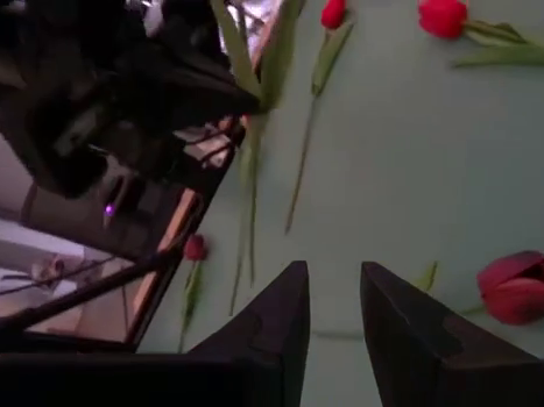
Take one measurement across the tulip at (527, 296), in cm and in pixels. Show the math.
Physical size ~ 3.6 cm
Edges: (513, 255), (535, 320)
Size in pixels = sqrt((535 - 513)**2 + (320 - 255)**2) = 69 px
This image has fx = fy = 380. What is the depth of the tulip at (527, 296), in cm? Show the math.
Depth = focal length * physical size / size in pixels = 380 * 3.6 / 69 = 19.8 cm
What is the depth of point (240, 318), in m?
0.071
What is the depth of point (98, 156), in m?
0.225
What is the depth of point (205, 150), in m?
0.658
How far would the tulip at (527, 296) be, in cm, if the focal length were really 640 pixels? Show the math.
Depth = focal length * physical size / size in pixels = 640 * 3.6 / 69 = 33.4 cm
